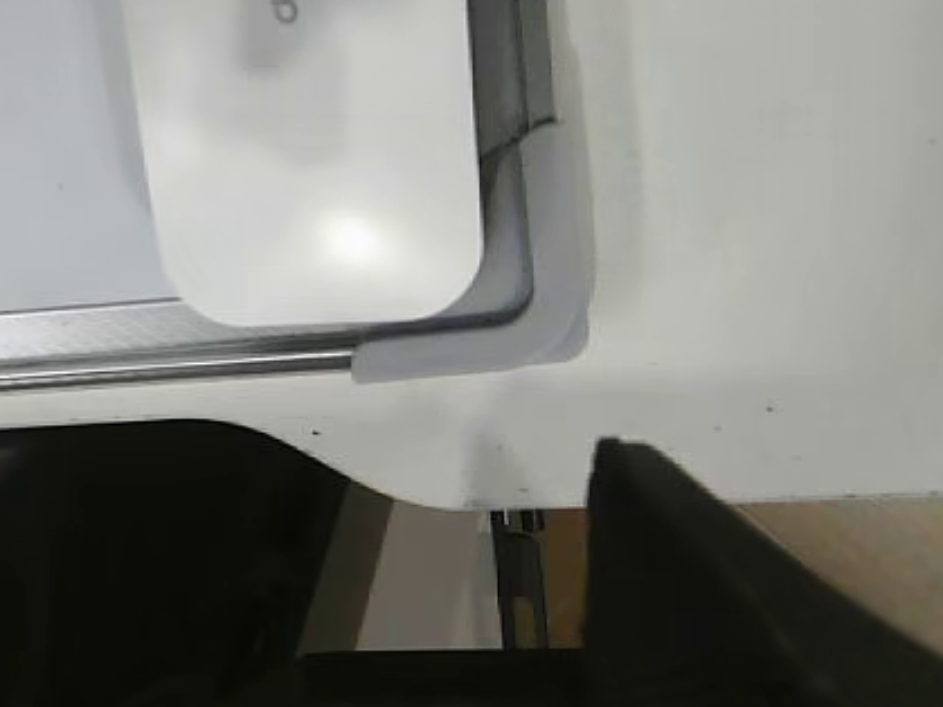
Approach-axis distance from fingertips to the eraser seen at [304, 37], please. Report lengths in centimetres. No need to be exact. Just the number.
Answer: 9
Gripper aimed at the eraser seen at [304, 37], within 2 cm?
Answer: Nope.
